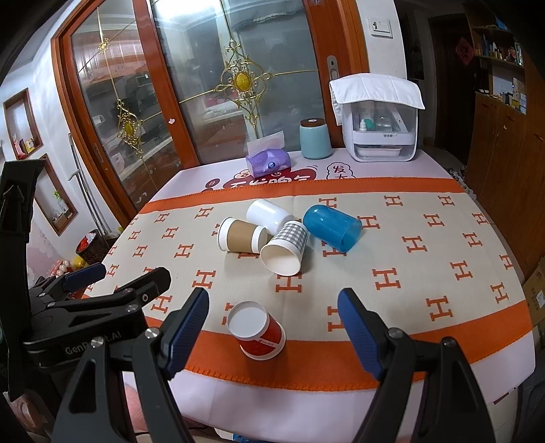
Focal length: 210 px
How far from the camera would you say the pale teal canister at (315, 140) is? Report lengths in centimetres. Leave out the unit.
66.0
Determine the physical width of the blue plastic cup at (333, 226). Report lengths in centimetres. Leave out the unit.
6.3
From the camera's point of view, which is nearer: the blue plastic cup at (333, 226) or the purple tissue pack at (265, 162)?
blue plastic cup
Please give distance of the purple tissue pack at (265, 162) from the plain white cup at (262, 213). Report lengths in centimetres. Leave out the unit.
29.2
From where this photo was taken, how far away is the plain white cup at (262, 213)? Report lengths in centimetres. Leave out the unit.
44.1
